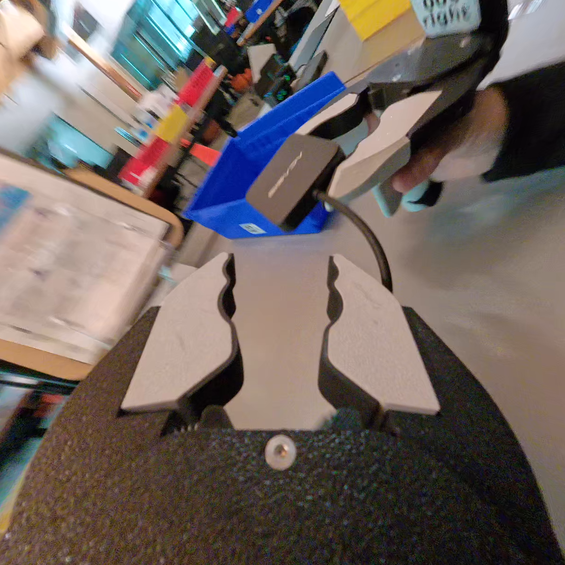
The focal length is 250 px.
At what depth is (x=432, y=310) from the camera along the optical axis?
0.225 meters

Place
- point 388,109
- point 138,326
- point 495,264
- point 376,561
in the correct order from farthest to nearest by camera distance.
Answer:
point 495,264
point 388,109
point 138,326
point 376,561

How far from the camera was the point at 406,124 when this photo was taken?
0.144m

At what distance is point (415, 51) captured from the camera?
185 millimetres

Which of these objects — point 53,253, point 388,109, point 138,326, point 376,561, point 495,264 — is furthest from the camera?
point 53,253

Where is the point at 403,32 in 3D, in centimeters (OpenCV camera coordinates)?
(24.1, -50.0, 49.6)

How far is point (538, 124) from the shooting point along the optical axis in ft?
0.575

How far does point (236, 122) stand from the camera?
167.26 inches

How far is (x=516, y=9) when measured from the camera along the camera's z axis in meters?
0.319

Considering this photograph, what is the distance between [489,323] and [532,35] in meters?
0.353

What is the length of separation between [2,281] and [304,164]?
53.6 centimetres

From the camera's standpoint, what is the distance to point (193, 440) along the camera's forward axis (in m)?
0.051

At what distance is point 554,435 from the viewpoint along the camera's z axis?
5.94 inches

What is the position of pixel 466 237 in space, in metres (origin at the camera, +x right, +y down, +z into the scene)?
(0.170, -0.043, 0.234)

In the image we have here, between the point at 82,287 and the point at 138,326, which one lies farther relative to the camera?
the point at 82,287

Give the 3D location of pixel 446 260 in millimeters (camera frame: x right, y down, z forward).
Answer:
(153, -21, 237)

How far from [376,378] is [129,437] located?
0.059 m

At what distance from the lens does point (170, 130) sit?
1781 mm

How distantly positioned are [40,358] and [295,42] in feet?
12.494

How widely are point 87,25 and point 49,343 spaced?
290.53 inches

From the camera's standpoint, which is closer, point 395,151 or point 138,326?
point 138,326

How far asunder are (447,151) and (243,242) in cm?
39.9

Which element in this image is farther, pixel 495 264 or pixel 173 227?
pixel 173 227
